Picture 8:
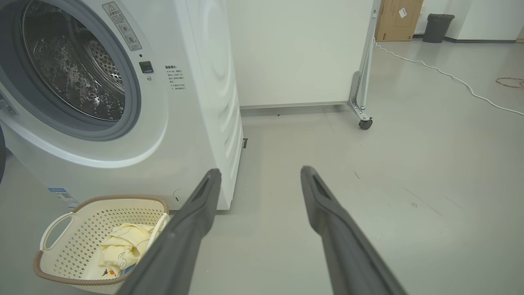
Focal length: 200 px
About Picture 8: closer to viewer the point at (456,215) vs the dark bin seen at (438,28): point at (456,215)
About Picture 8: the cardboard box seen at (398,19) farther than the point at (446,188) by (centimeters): 165.1
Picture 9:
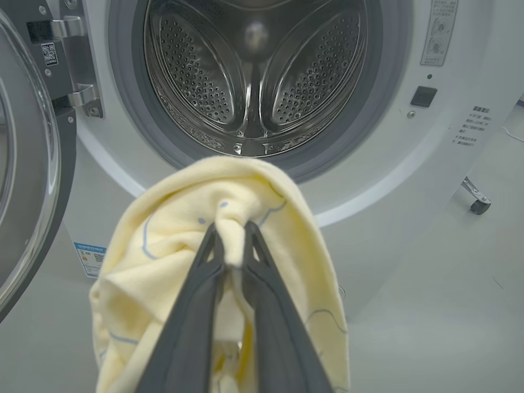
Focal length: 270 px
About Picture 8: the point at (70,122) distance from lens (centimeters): 48.2
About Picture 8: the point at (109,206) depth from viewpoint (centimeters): 56.9
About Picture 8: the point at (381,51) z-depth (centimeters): 207.1
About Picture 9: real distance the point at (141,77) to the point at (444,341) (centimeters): 73.8
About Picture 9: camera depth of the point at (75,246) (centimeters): 45.6
